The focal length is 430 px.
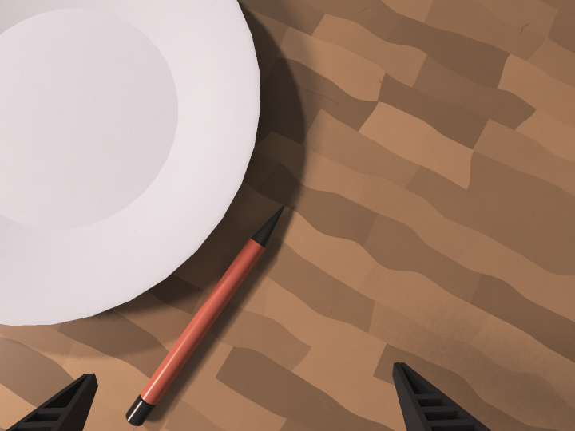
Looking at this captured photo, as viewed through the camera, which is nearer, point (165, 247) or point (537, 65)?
point (165, 247)

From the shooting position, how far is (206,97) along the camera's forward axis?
0.224 meters

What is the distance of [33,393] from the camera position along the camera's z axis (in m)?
0.219

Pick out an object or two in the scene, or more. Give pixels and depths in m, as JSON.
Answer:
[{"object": "pen", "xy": [200, 324], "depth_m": 0.210}, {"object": "plate", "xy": [116, 145], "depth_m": 0.230}]

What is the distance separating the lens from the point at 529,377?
0.210m

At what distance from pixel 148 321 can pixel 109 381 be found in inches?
1.41

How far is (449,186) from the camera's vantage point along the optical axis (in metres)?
0.223

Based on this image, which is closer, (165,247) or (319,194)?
(165,247)

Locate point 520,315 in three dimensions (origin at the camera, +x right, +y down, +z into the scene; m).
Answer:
(0.116, 0.050, 0.213)

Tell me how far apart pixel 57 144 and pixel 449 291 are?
0.220 meters

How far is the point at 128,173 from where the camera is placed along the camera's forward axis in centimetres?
22.7

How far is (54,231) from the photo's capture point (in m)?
0.225

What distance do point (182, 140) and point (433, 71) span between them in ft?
0.457

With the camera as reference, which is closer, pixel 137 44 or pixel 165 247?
pixel 165 247

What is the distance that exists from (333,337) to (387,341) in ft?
0.089

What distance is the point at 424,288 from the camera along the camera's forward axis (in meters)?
0.217

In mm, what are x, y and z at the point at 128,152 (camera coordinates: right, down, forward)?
(-85, -34, 229)

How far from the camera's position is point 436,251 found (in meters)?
0.219
